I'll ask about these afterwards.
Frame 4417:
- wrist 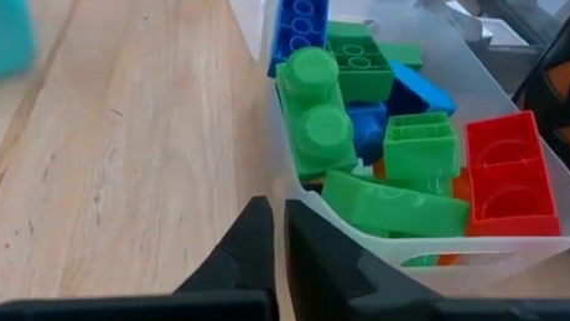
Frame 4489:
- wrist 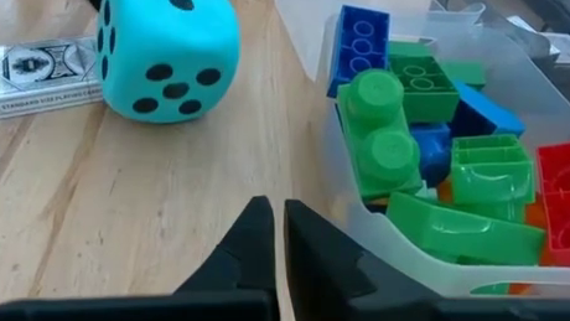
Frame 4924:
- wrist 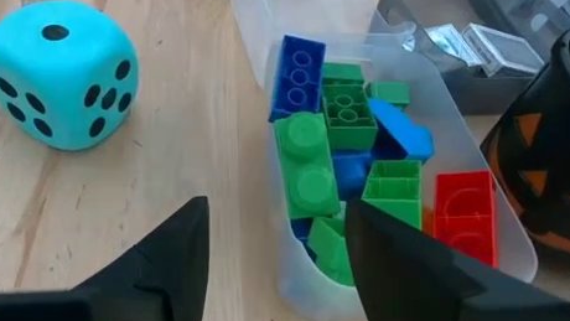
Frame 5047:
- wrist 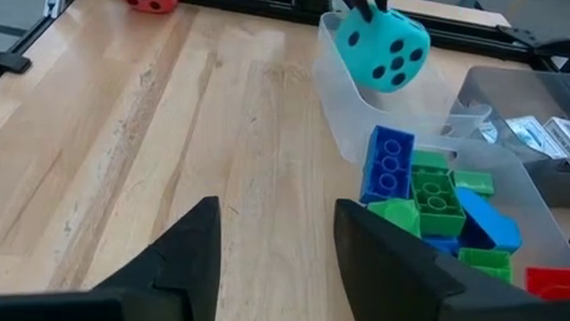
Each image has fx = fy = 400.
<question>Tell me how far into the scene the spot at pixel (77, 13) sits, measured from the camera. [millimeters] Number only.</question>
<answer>533</answer>
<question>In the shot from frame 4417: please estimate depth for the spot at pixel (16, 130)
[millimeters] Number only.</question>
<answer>241</answer>
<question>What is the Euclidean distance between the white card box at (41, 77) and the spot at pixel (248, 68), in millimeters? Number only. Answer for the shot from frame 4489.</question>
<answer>169</answer>
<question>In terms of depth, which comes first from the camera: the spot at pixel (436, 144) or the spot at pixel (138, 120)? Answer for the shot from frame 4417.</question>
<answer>spot at pixel (436, 144)</answer>
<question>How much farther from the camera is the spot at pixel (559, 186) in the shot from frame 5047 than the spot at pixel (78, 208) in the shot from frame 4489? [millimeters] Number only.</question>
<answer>188</answer>
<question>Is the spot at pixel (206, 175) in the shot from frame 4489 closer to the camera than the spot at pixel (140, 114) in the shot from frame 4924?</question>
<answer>yes</answer>
